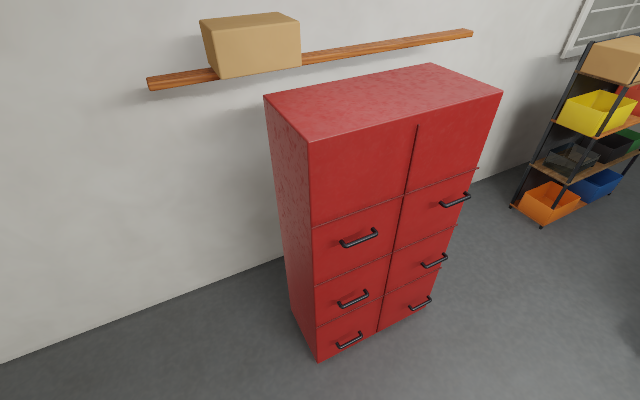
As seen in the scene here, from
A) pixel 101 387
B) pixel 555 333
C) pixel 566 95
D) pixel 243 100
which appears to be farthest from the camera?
pixel 566 95

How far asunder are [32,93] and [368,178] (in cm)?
173.3

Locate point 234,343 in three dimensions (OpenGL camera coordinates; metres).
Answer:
(-0.681, -1.143, -2.518)

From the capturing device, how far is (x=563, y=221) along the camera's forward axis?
3524mm

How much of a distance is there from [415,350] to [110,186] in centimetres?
247.3

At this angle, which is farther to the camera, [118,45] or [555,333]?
[555,333]

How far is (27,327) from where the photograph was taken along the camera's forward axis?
234.5 centimetres

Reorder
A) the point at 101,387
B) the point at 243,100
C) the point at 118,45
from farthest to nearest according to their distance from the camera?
the point at 101,387 > the point at 243,100 > the point at 118,45

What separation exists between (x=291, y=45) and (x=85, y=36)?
1.034 metres

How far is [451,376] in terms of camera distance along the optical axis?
230.8 cm

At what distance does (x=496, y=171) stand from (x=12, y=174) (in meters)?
4.742

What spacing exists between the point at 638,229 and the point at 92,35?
16.590ft

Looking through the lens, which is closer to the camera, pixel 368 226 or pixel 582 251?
pixel 368 226

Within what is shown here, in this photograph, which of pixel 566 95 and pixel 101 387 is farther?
pixel 566 95

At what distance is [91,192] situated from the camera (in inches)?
78.72

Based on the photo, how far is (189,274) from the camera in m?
2.774

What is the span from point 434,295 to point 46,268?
2988mm

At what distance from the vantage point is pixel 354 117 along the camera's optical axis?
1.315 meters

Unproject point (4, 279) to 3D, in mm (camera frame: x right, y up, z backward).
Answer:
(-2060, -519, -2065)

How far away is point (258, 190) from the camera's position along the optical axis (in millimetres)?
2590

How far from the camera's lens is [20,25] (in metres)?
1.438

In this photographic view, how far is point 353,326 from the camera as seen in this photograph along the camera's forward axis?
7.490 ft

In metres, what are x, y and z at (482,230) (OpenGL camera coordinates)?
(1.766, -0.331, -3.435)
